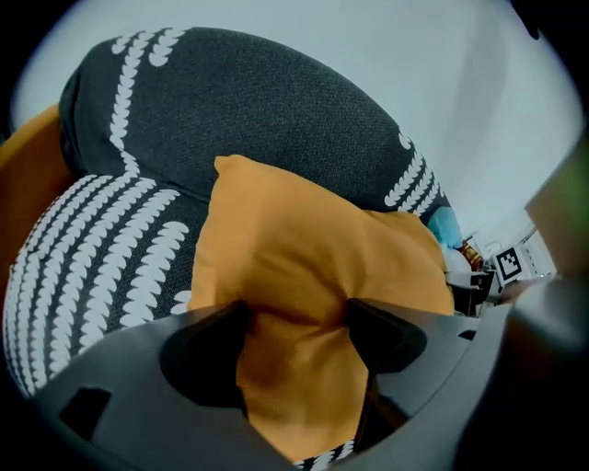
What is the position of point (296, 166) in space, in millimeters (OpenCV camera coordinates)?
(2, -113, 214)

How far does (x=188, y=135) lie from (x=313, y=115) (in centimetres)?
19.2

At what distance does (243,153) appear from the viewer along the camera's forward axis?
0.188m

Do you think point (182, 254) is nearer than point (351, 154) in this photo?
Yes

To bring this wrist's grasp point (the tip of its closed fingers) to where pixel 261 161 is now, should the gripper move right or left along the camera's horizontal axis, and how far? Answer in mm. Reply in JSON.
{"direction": "left", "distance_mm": 61}

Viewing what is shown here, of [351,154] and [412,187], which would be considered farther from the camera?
[412,187]

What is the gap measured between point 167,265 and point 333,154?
0.300 meters

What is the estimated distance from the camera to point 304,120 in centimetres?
17.0

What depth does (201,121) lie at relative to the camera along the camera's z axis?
14.4cm

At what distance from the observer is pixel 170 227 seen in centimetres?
17.7

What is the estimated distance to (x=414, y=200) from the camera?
11.50 inches

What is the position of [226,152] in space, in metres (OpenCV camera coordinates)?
(-0.105, -0.127, 0.182)

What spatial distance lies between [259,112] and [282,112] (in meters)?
0.034

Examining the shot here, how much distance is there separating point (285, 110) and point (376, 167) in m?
0.191

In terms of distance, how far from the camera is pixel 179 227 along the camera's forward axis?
7.27 inches

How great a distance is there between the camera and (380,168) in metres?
0.233

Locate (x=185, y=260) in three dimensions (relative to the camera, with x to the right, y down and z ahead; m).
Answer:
(-0.152, 0.036, 0.161)

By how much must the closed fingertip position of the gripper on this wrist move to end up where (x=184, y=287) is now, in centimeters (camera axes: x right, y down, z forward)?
(-14.8, 1.3, 3.2)

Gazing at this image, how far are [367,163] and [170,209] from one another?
0.366m

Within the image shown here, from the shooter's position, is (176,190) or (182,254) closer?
(182,254)

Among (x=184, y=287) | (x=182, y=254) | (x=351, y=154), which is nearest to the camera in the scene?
(x=184, y=287)

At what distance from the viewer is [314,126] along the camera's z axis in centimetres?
17.7

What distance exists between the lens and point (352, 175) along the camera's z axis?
23.6 cm

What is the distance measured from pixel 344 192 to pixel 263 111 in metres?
0.197

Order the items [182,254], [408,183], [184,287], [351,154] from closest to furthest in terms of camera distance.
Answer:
[184,287]
[182,254]
[351,154]
[408,183]

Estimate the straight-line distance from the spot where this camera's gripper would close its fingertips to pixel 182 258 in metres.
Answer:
0.174
